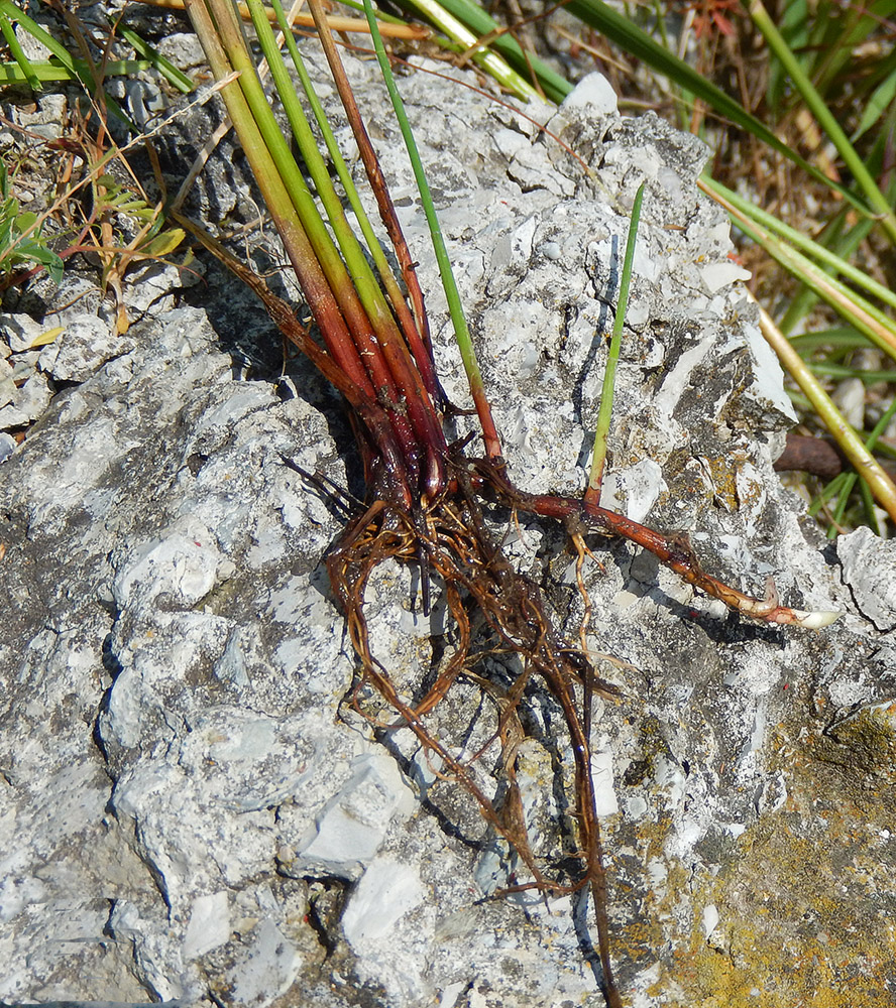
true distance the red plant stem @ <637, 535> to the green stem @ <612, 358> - 38 millimetres
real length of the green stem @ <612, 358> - 67 millimetres
